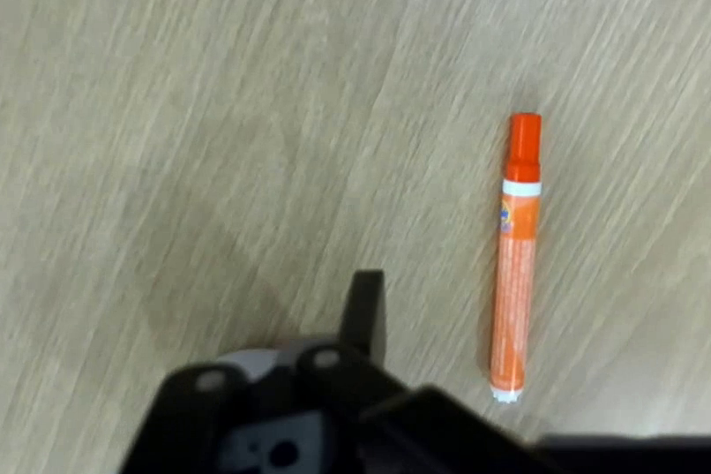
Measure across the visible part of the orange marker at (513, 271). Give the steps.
Real span ≈ 13.1 cm
Opposite edges: (502, 401), (528, 113)
Span in the image = sqrt((528 - 502)^2 + (401 - 113)^2) = 289 px
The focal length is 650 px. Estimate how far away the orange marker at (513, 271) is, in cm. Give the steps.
Distance from the camera = focal length * real span / span in the image = 650 * 13.1 / 289 = 29.5 cm
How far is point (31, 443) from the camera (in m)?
0.29
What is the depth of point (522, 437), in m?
0.32
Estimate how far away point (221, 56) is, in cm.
25.5
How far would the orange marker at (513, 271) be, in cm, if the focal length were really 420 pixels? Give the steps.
Distance from the camera = focal length * real span / span in the image = 420 * 13.1 / 289 = 19.0 cm
